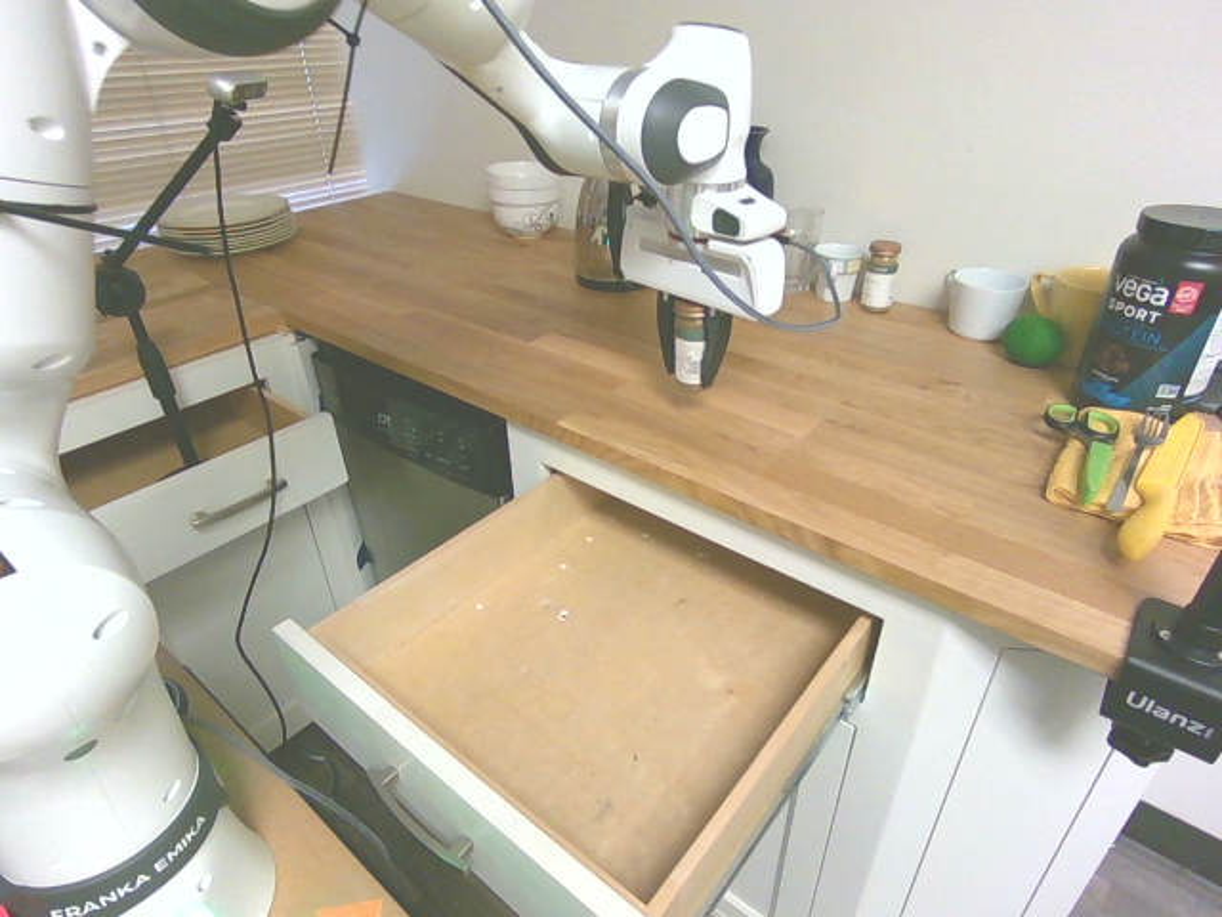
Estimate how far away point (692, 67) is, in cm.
62.6
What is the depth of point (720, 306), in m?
0.771
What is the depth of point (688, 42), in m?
0.637
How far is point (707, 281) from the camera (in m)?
0.762
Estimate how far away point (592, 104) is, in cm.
63.2
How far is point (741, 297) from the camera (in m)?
0.737
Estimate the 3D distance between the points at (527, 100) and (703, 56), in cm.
15.4
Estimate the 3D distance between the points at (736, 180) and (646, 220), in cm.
11.4
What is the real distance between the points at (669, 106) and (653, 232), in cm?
19.4
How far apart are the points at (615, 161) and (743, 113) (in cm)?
13.9
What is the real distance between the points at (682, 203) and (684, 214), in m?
0.011
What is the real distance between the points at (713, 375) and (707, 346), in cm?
3.9
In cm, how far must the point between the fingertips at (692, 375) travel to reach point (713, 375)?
3.1
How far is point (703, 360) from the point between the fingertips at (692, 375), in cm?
4.0
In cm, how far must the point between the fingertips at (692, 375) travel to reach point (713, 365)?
4.0
